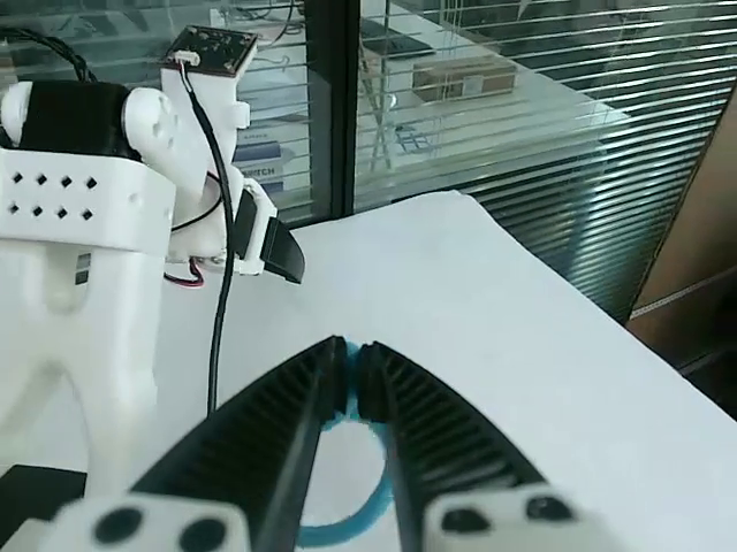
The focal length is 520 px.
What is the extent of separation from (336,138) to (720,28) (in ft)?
2.213

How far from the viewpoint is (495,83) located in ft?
2.427

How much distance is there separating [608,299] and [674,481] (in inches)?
32.19

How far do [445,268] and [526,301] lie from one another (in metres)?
0.104

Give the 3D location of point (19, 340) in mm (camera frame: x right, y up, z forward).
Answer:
(-132, -27, 201)

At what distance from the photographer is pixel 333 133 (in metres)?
0.670

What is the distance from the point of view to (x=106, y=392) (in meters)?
0.200

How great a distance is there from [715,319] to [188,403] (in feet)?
4.851

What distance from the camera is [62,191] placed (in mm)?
197

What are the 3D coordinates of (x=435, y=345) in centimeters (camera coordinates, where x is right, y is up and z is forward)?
(7.7, -7.9, 54.5)

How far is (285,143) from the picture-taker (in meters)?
0.668

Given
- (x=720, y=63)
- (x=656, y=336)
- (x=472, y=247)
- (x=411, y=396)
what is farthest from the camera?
(x=656, y=336)

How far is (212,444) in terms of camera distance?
0.094 metres

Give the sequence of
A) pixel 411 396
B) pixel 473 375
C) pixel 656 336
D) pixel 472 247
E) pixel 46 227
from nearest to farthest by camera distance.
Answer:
1. pixel 411 396
2. pixel 46 227
3. pixel 473 375
4. pixel 472 247
5. pixel 656 336

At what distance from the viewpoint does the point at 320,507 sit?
0.411 meters

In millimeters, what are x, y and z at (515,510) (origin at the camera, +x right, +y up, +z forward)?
(22, -35, 77)

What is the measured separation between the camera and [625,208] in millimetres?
1018

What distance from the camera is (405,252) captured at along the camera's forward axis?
666 mm

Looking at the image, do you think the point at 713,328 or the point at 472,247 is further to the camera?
the point at 713,328

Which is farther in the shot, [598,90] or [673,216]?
[673,216]

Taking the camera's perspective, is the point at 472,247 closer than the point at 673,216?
Yes

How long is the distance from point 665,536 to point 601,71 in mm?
661

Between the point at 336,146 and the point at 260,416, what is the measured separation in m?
0.608
